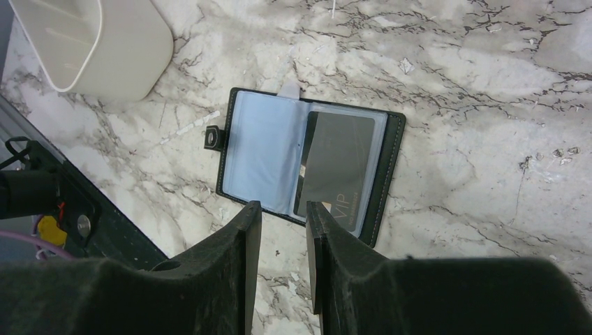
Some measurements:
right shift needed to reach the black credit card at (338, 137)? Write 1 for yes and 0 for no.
1
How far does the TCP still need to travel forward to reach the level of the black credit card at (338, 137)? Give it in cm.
8.3
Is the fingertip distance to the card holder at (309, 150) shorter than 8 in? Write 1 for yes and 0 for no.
1
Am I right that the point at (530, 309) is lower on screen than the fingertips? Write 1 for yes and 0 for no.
1
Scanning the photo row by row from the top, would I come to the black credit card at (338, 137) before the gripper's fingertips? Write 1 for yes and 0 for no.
1
